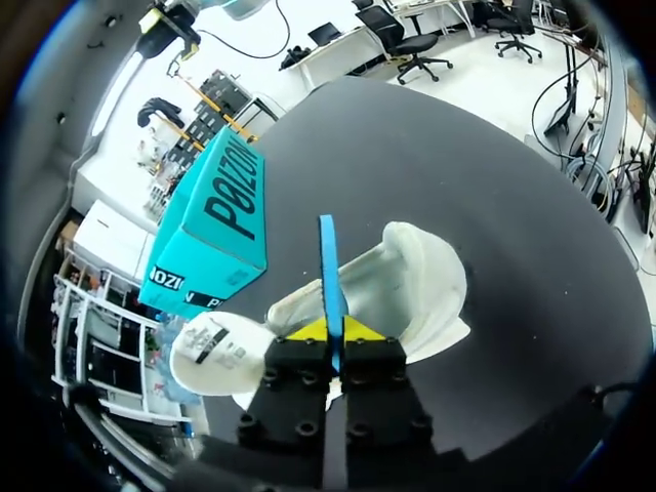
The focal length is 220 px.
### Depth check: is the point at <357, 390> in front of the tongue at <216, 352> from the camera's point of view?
Yes.

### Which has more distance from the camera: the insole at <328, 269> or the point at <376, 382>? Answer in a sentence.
Of the point at <376, 382> and the insole at <328, 269>, the one farther from the camera is the insole at <328, 269>.

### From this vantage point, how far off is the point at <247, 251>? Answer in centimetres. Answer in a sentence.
The range from the camera to the point at <247, 251> is 32 cm.

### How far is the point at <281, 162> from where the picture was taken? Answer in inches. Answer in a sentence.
From the viewpoint of this photo, the point at <281, 162> is 20 in away.

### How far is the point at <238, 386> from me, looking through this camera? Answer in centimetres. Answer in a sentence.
Along the camera's viewing axis, the point at <238, 386> is 13 cm out.

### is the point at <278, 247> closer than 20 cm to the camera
No.

